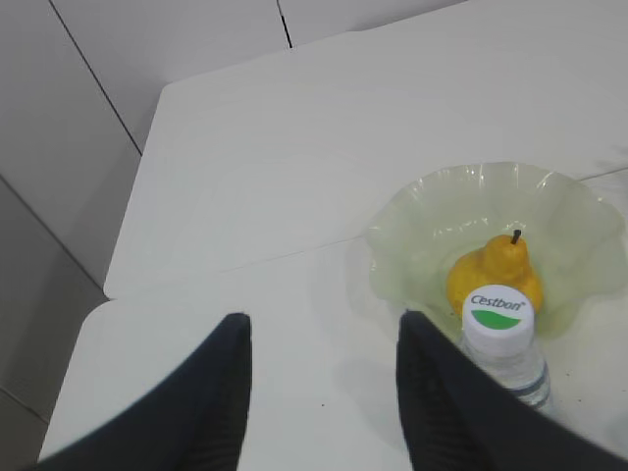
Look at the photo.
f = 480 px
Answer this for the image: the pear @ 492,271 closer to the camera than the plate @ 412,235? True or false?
true

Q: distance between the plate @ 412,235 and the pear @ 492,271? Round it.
12 cm

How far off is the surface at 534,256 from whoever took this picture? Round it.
47 cm

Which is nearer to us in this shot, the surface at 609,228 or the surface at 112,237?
the surface at 609,228

